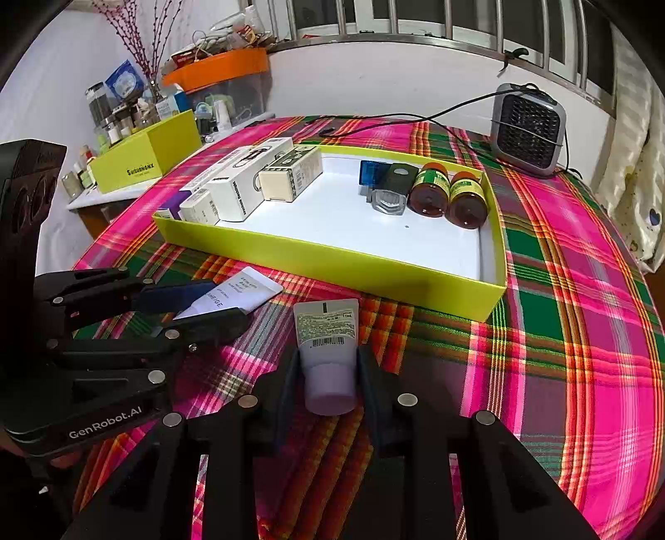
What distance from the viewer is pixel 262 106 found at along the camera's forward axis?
611mm

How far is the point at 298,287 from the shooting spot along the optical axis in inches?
6.47

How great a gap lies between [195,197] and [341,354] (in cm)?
18.7

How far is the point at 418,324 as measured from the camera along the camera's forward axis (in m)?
0.140

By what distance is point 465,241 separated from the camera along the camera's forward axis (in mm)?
179

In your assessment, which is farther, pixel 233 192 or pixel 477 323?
pixel 233 192

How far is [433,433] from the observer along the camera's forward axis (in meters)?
0.060

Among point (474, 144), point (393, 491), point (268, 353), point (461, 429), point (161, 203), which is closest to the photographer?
point (461, 429)

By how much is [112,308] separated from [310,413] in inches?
5.20

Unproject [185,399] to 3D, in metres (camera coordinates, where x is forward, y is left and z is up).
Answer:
(0.119, 0.083, -0.065)

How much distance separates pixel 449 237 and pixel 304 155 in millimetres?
153

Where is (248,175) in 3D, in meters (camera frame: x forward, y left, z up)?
(0.200, 0.072, 0.097)

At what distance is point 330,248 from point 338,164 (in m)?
0.156

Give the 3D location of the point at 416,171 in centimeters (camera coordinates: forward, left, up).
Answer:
(21.2, -7.9, 10.7)

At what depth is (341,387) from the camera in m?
0.097

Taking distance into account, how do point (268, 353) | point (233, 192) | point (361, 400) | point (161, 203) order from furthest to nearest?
point (161, 203)
point (233, 192)
point (268, 353)
point (361, 400)

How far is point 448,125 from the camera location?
0.539 m

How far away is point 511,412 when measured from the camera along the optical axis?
0.098 meters

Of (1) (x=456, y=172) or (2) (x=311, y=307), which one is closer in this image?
(2) (x=311, y=307)

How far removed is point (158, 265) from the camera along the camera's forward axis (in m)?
0.198

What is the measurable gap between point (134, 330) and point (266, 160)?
0.618 feet

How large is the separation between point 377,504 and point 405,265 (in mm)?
118
